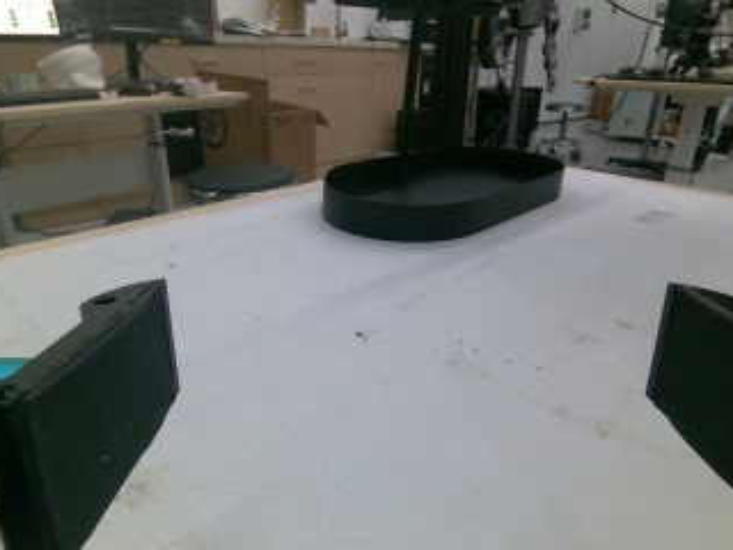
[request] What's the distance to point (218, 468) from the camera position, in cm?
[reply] 17.2
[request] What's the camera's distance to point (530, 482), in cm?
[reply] 17.1
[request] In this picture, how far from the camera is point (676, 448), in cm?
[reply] 18.8
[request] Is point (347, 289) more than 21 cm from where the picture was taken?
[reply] yep
